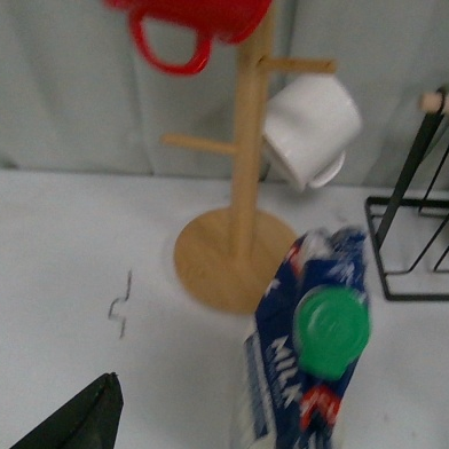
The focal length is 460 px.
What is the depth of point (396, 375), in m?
0.39
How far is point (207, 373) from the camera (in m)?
0.38
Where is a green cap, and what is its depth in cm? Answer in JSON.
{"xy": [332, 320], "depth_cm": 18.2}
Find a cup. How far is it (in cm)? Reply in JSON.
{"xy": [312, 117], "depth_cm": 33.2}
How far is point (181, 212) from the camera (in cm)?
48.6
